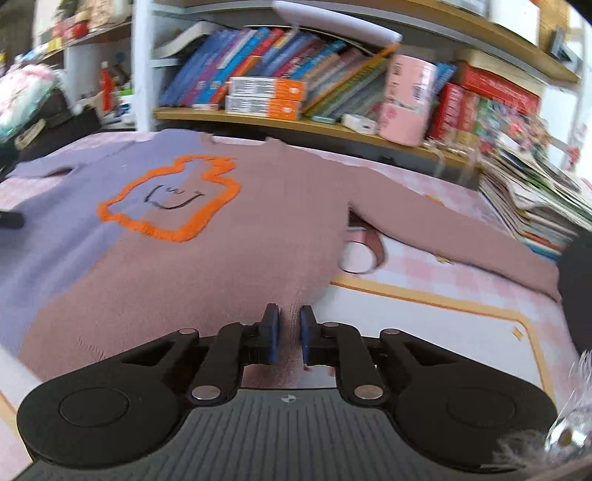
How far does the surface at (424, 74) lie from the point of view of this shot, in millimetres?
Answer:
367
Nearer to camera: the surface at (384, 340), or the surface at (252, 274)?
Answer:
surface at (384, 340)
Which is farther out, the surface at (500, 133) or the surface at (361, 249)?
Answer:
surface at (500, 133)
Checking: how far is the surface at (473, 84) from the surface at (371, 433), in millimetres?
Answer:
649
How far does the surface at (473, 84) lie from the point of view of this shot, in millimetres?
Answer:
408
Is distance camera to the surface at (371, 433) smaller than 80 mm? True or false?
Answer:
True.
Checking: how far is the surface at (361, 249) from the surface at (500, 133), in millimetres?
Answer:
458
